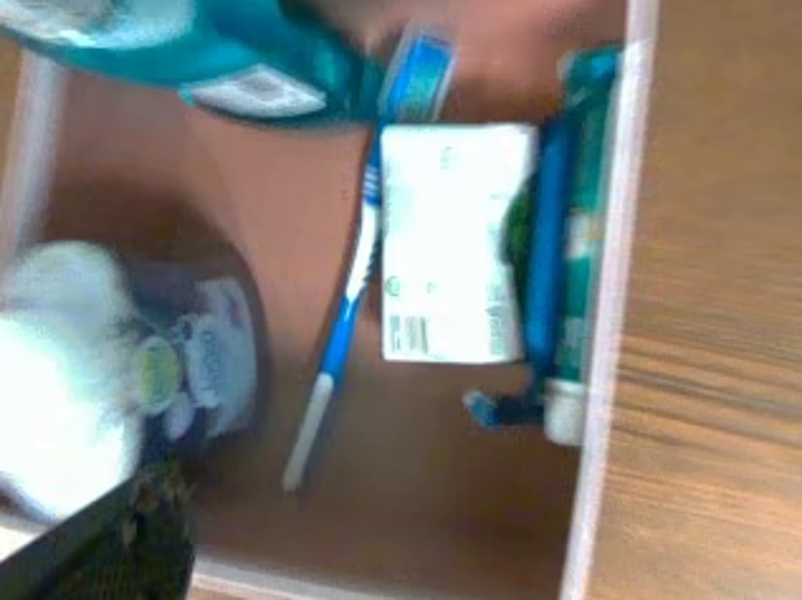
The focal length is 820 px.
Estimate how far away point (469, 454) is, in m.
0.314
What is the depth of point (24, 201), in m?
0.360
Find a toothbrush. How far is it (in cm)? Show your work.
Position in the image: (418, 72)
Endpoints: (296, 490), (431, 36)
Span in the image = √((431 - 296)² + (490 - 36)²) = 474 px
Actual span ≈ 18.8 cm
Distance from the camera = focal length × actual span / span in the image = 820 × 18.8 / 474 = 32.5 cm
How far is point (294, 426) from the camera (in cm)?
32.8
